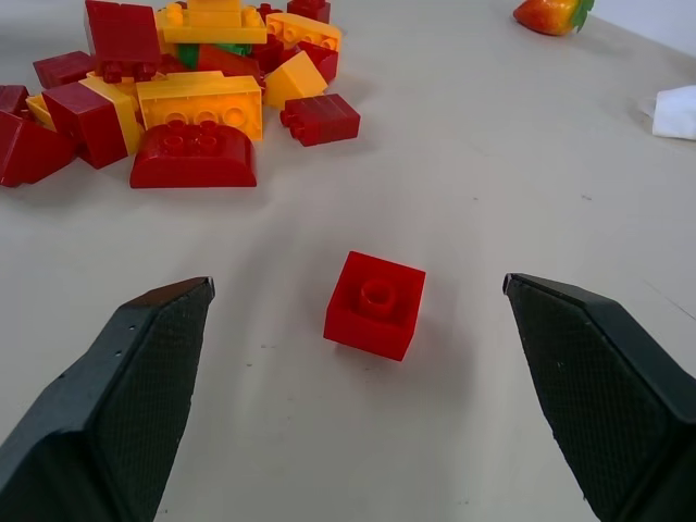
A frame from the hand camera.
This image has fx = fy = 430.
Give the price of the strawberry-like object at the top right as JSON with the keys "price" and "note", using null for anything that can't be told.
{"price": null, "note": "The price can't be told from the photo."}
Which is at less depth: the spot at pixel (657, 371) or the spot at pixel (234, 212)?
the spot at pixel (657, 371)
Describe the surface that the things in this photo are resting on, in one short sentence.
They rest on a plain, light grey or off-white surface with a few small marks and scratches.
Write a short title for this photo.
Red block between gripper fingers
At what distance from the camera does the lone red brick at (375, 306) appear?
roughly 15.1 cm
how far between the spot at pixel (306, 399) and the lone red brick at (375, 306)
roughly 4.1 cm
